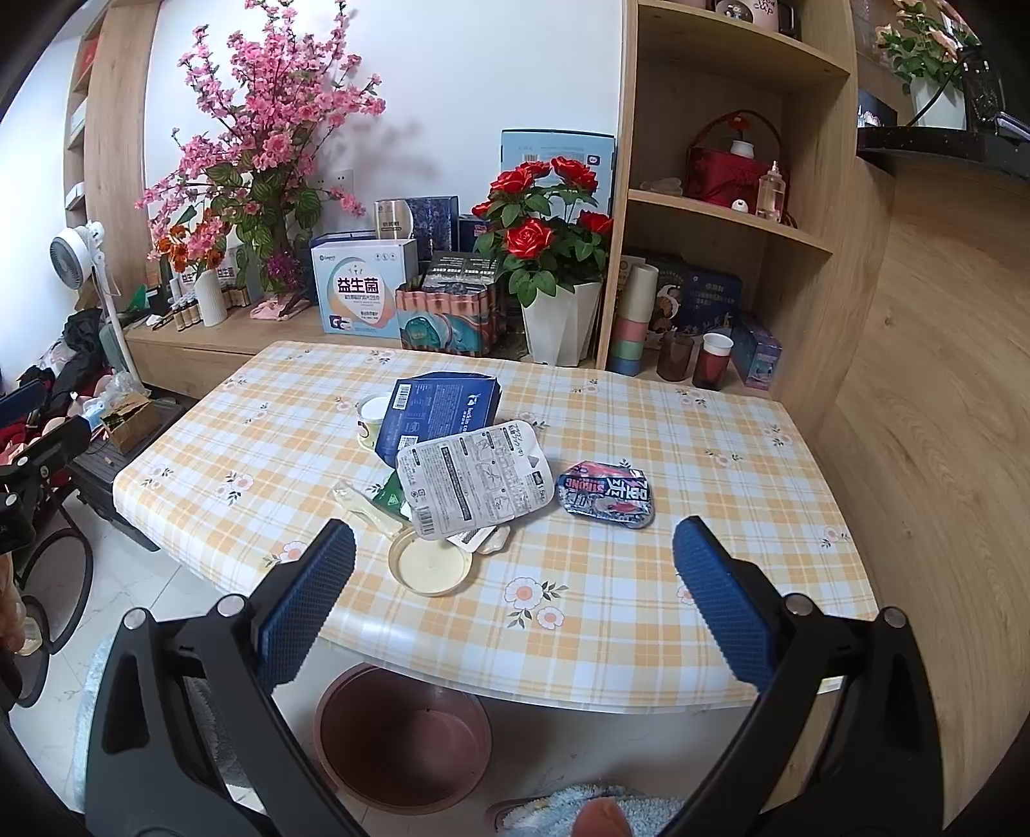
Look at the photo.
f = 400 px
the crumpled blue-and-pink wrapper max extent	4.7 inches.
